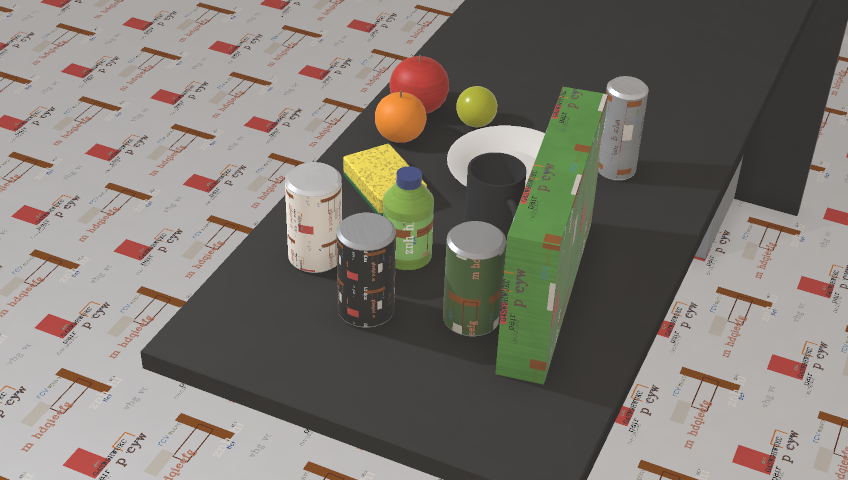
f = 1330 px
> What is the depth value of the can near (366,269) (m)? Round it. Format: JSON
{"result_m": 1.5}
> Find out if the bottle near (410,218) is farther than 1 metre from the camera
Format: JSON
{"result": true}
> Which lies at the greater depth: pixel (106,52) or the mug near (494,198)? Format: JSON
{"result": "pixel (106,52)"}
> How far away does pixel (383,154) sit from the point where this was shot (m)? Round it. Format: JSON
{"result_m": 1.7}
> depth of pixel (749,62) relative to pixel (453,278), how much more
Measure in m. Round it. Format: JSON
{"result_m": 0.5}
> what's the real distance the mug near (494,198) to the can near (366,269)
Measure in m. Round it. Format: JSON
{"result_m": 0.2}
> Tell me the distance from the camera to pixel (15,118). Measure in m. Round it. Format: JSON
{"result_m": 3.4}
